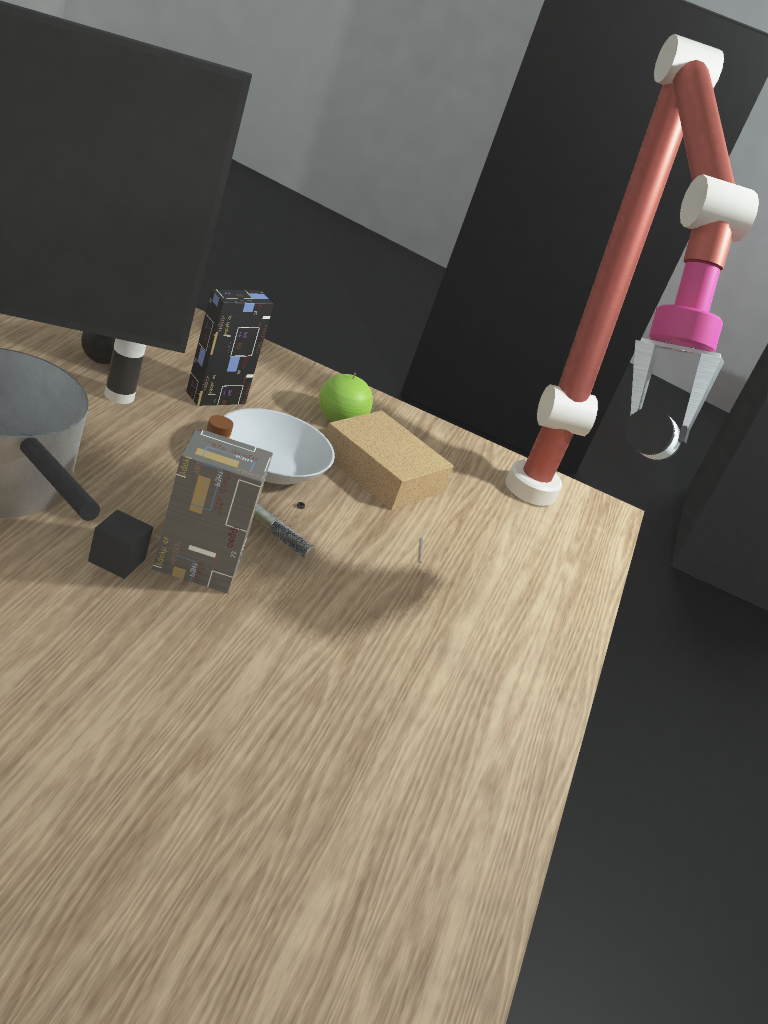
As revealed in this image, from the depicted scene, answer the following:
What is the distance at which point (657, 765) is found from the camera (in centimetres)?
240.9

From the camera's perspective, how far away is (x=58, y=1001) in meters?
0.870

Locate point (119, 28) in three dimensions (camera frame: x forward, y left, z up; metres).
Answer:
(4.800, 1.124, 2.055)

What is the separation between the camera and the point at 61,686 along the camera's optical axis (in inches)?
44.63

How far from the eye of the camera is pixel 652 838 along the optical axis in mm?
2223

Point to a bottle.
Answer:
(124,371)

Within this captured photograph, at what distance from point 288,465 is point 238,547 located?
0.323m

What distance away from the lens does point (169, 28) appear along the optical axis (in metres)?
4.688

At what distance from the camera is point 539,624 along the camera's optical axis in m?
1.480

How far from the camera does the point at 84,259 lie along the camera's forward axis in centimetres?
143.3

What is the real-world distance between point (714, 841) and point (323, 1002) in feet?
5.029

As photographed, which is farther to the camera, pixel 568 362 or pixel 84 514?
pixel 568 362

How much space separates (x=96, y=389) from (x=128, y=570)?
0.415 metres

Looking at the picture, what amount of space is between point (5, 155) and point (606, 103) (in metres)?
1.963

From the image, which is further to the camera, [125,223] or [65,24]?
[125,223]

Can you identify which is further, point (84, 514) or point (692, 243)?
point (692, 243)

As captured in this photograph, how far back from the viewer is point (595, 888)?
6.791 feet

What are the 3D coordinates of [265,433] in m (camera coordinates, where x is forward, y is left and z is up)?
(1.628, 0.171, 0.113)
